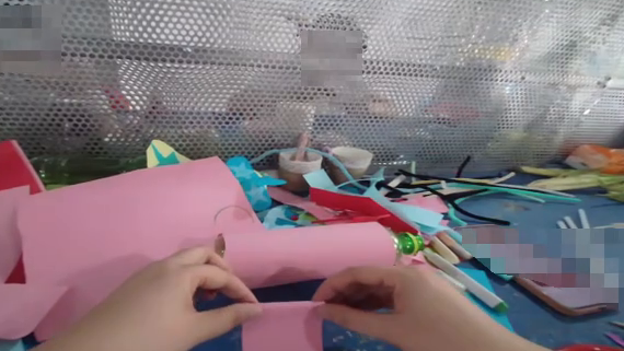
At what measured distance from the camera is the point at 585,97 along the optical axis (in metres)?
0.749

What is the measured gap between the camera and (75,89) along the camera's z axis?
594mm

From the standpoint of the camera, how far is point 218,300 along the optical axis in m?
0.255

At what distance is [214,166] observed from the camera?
457 mm

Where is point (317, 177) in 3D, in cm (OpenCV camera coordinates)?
(0.6, 0.3, 52.9)

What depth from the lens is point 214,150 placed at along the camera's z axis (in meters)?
0.626

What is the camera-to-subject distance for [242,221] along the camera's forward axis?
0.407 m

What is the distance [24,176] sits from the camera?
376mm

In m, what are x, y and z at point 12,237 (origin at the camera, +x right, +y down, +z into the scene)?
(-0.302, 0.084, 0.321)

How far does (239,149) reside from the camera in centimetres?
63.5

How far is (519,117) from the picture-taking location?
75.1 cm
